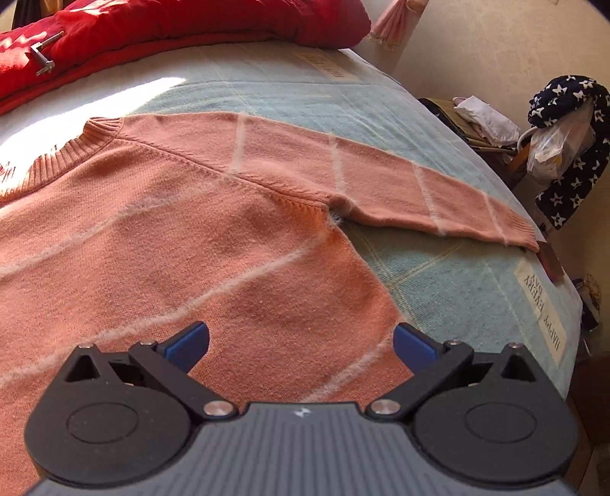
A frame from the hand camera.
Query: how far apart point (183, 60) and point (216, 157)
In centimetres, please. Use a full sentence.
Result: Point (183, 60) and point (216, 157) sit about 30.3 centimeters from each other.
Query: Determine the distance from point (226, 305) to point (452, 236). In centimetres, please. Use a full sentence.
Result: The Euclidean distance from point (226, 305) to point (452, 236) measures 24.6 centimeters.
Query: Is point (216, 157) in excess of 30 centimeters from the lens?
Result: No
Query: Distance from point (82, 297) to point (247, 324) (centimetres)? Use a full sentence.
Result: The segment joining point (247, 324) and point (82, 297) has a length of 11.7 centimeters.
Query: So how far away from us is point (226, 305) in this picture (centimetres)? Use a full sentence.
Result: The estimated depth of point (226, 305) from the camera is 17.1 centimeters.
